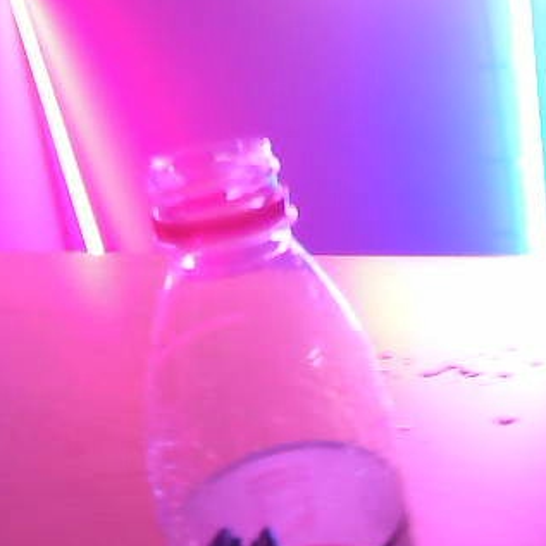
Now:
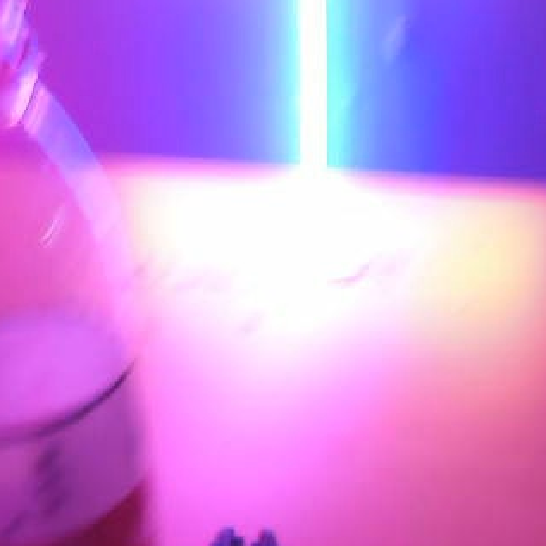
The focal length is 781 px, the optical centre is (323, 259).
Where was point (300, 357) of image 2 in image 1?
out of view
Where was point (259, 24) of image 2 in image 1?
[471, 104]
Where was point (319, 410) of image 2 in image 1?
out of view
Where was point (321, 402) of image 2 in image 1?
out of view
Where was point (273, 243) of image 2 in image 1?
[516, 334]
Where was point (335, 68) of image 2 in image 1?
out of view
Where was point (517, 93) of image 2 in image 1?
out of view
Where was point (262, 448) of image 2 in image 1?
out of view
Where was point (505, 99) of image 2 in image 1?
out of view
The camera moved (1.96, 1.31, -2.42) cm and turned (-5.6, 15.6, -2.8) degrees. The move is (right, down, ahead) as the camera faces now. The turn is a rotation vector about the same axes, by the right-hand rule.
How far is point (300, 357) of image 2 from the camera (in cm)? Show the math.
Same point in image 1: out of view, so can't triangulate
Estimated depth ≈ 46.6 cm
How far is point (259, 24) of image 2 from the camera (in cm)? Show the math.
Same point in image 1: (471, 104)
Lens distortion: small
Without the rotation = (471, 104) rotated by (5.6, -15.6, 2.8) degrees = (267, 28)
Disparity in x = 267 - 259 = 8 px, too small to triangulate
Estimated depth ≈ 191.0 cm
